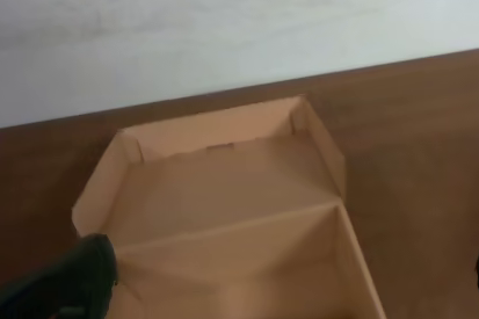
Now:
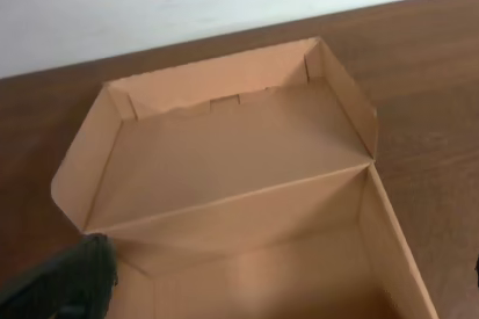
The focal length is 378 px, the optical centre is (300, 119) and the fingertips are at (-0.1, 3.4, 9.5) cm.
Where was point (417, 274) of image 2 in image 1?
[377, 300]
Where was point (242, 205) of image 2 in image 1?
[231, 236]
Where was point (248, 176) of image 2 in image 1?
[237, 211]
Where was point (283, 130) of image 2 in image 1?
[268, 174]
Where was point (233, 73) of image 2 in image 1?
[228, 125]
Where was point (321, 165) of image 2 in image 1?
[298, 203]
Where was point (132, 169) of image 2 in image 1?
[137, 204]
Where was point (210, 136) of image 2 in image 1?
[206, 177]
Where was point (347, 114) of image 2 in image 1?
[324, 161]
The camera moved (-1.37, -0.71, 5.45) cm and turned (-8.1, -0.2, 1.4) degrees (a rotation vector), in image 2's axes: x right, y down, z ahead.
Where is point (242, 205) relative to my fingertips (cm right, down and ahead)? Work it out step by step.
In image 1: (231, 236)
Lens distortion: small
With the camera's turn undone = (231, 236) rotated by (8.1, 0.2, -1.4) degrees = (237, 181)
Shift in y = 181 - 205 = -24 px
Pixels from centre = 181 - 119 = 62 px
Depth = (focal length * move down - pixels from centre * move ahead) / shift = (378 * (-0.71) - 62 * 5.45) / (-24) = (-268.38 - 337.9) / (-24) = -606.28 / (-24) = 25.3 cm
Right of the camera = (x - centre x) * depth / focal length = (242 - 300) * 25.3 / 378 = -3.9 cm
Down from the camera = (y - centre y) * depth / focal length = (205 - 119) * 25.3 / 378 = 5.8 cm
Offset = (right, down, depth) - fingertips = (-3.9, 5.8, 25.3) - (-0.1, 3.4, 9.5) = (-3.8, 2.4, 15.8) cm
Between the fingers? no
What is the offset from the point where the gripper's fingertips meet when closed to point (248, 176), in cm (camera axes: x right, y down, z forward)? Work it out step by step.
In image 1: (237, 211)
Lens distortion: small
With the camera's turn undone = (237, 211) rotated by (8.1, 0.2, -1.4) degrees = (241, 157)
Shift in y = 157 - 176 = -19 px
Pixels from centre = 157 - 119 = 38 px
Depth = (focal length * move down - pixels from centre * move ahead) / shift = (378 * (-0.71) - 38 * 5.45) / (-19) = (-268.38 - 207.1) / (-19) = -475.48 / (-19) = 25.0 cm
Right of the camera = (x - centre x) * depth / focal length = (248 - 300) * 25.0 / 378 = -3.4 cm
Down from the camera = (y - centre y) * depth / focal length = (176 - 119) * 25.0 / 378 = 3.8 cm
Offset = (right, down, depth) - fingertips = (-3.4, 3.8, 25.0) - (-0.1, 3.4, 9.5) = (-3.3, 0.4, 15.5) cm
Between the fingers? no
